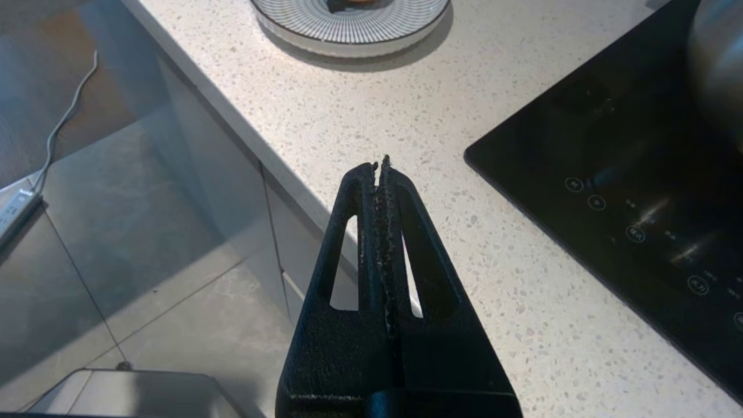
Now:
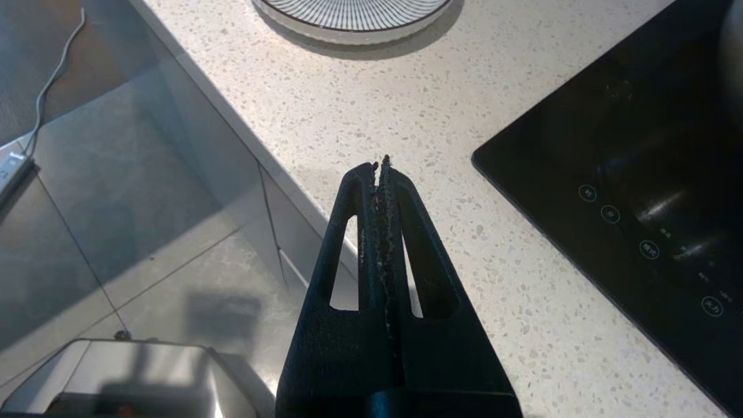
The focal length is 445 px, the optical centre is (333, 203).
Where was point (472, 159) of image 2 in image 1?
[464, 157]
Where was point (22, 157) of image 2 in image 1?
[31, 193]
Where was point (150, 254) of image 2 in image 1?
[153, 287]
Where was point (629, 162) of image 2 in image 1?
[611, 157]
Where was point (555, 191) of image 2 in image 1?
[543, 183]
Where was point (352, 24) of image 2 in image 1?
[350, 39]
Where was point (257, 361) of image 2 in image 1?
[260, 393]
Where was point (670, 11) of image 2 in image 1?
[641, 28]
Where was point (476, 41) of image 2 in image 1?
[465, 55]
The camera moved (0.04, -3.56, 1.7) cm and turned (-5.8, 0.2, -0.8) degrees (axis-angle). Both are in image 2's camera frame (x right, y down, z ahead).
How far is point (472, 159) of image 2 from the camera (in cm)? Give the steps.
In image 1: (464, 157)
Lens distortion: small
Corrected for the turn = (464, 157) rotated by (5.8, -0.2, 0.8) degrees = (465, 113)
Shift in y = 113 − 159 = -46 px
Pixels from centre = 113 − 203 = -90 px
Depth = (focal length × move down − pixels from centre × move ahead) / shift = (445 × (-3.56) − (-90) × 1.7) / (-46) = (-1584.2 − (-153)) / (-46) = -1431.2 / (-46) = 31.1 cm
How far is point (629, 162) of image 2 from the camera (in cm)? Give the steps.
In image 1: (611, 157)
Lens distortion: small
Corrected for the turn = (611, 157) rotated by (5.8, -0.2, 0.8) degrees = (614, 115)
Shift in y = 115 − 162 = -47 px
Pixels from centre = 115 − 203 = -88 px
Depth = (focal length × move down − pixels from centre × move ahead) / shift = (445 × (-3.56) − (-88) × 1.7) / (-47) = (-1584.2 − (-149.6)) / (-47) = -1434.6 / (-47) = 30.5 cm
